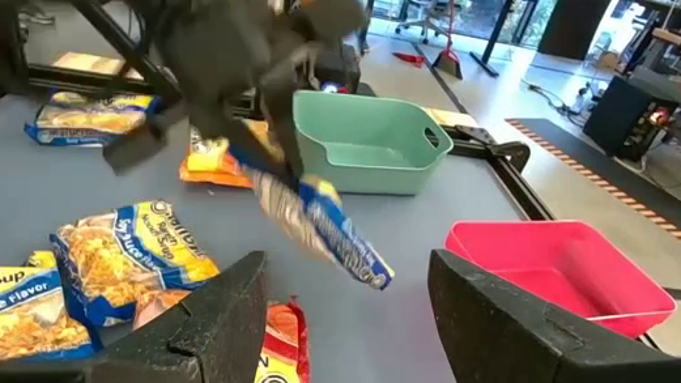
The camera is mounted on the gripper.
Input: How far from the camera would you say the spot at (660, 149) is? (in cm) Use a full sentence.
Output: The spot at (660, 149) appears at a camera distance of 319.1 cm.
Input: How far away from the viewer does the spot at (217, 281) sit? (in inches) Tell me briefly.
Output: The spot at (217, 281) sits 3.3 in from the camera.
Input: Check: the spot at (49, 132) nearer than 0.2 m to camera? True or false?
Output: false
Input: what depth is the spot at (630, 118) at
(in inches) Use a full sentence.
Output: The spot at (630, 118) has a depth from the camera of 121.3 in.
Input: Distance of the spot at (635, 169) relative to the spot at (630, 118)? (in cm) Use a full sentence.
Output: A straight line from the spot at (630, 118) to the spot at (635, 169) would be 35.9 cm long.
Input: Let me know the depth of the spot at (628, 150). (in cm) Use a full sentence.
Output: Seen from the camera, the spot at (628, 150) lies at a depth of 314.6 cm.
